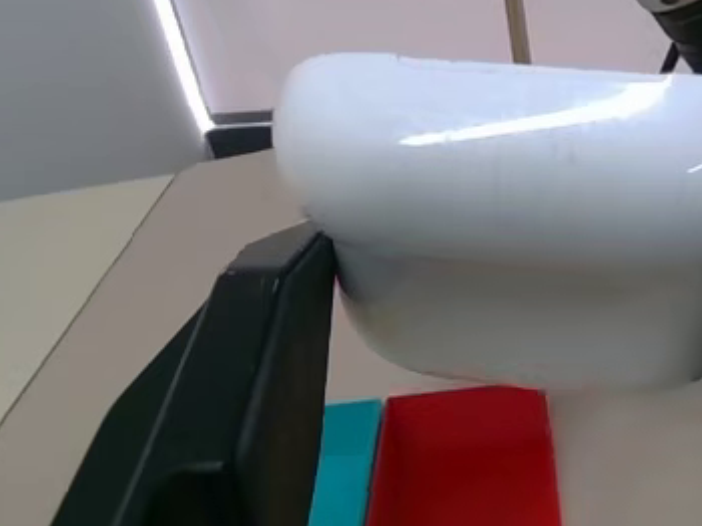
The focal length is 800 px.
- distance camera to the surface at 29,396: 49.2 cm
- the surface at 404,476 distance to camera: 35.1 cm
- the surface at 347,290-to-surface at 39,414 depth gap: 37.2 cm
